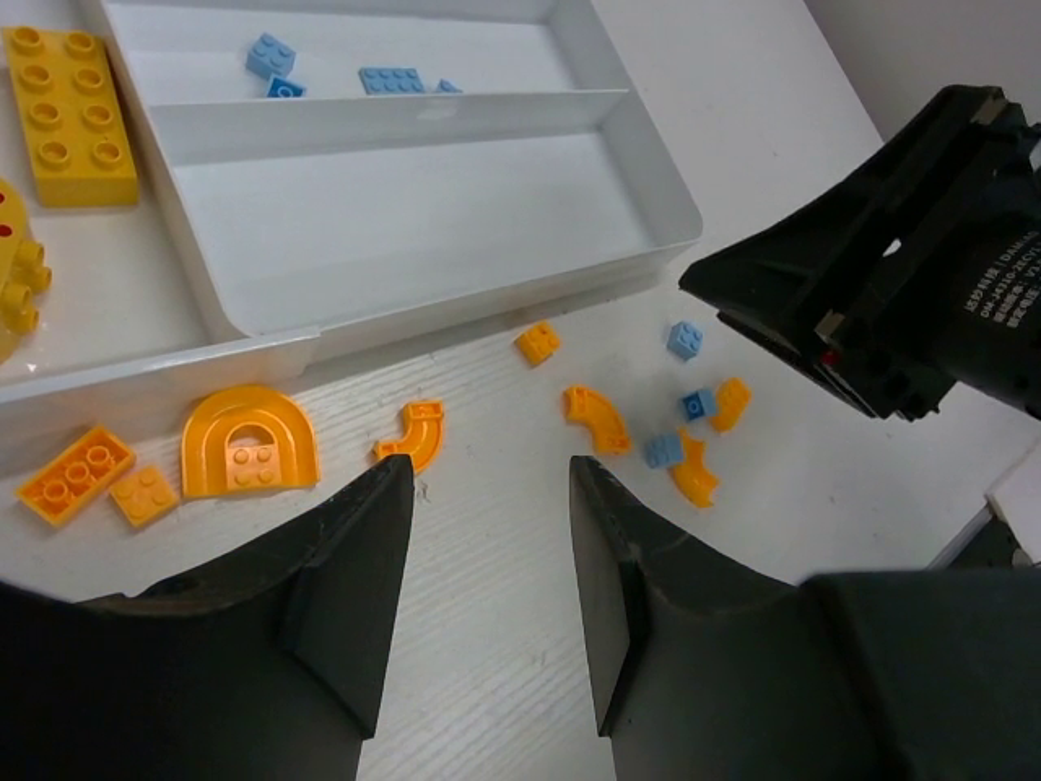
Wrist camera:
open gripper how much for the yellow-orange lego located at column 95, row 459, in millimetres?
18 mm
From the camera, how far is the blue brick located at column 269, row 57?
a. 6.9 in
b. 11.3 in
b
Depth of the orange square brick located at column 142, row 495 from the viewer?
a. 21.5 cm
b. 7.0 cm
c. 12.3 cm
a
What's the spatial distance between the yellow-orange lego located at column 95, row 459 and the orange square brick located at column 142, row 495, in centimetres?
2.1 cm
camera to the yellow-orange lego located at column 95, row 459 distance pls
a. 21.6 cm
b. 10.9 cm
a
